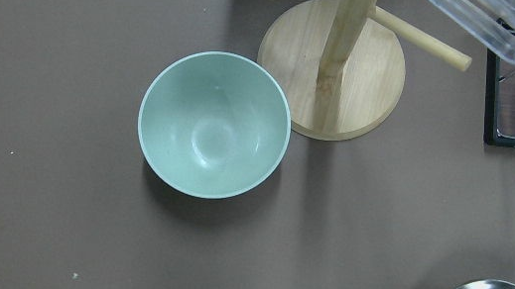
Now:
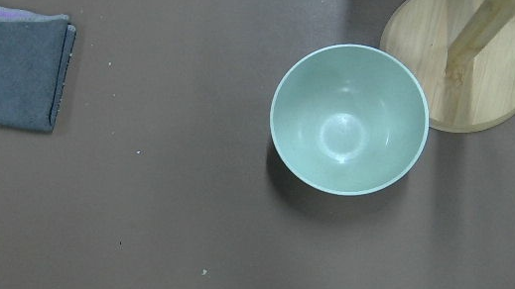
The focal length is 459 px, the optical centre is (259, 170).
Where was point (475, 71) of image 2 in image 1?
[344, 83]
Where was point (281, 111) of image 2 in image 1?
[153, 115]
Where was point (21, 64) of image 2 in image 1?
out of view
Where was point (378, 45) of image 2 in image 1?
[255, 54]
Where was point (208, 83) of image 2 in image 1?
[88, 85]
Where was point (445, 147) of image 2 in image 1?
[315, 154]
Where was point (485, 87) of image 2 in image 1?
[352, 98]
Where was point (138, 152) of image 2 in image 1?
[11, 153]
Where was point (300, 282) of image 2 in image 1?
[171, 285]
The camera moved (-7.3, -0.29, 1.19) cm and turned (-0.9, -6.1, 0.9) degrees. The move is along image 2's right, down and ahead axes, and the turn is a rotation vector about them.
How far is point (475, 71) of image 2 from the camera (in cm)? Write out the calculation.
Match in image 1: (344, 83)
Lens distortion: small
Corrected for the turn = (344, 83) rotated by (0.9, 6.1, -0.9) degrees = (395, 71)
Parallax in x = 395 − 475 = -80 px
Pixels from centre = 395 − 259 = 136 px
Depth = (focal length × move right − pixels from centre × move ahead) ÷ parallax = (459 × (-7.3) − 136 × 1.19) ÷ (-80) = (-3350.7 − 161.84) ÷ (-80) = -3512.54 ÷ (-80) = 43.9 cm
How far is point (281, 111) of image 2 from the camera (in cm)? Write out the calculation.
Match in image 1: (153, 115)
Lens distortion: small
Corrected for the turn = (153, 115) rotated by (0.9, 6.1, -0.9) degrees = (202, 110)
Parallax in x = 202 − 281 = -79 px
Pixels from centre = 202 − 259 = -57 px
Depth = (focal length × move right − pixels from centre × move ahead) ÷ parallax = (459 × (-7.3) − (-57) × 1.19) ÷ (-79) = (-3350.7 − (-67.83)) ÷ (-79) = -3282.87 ÷ (-79) = 41.6 cm
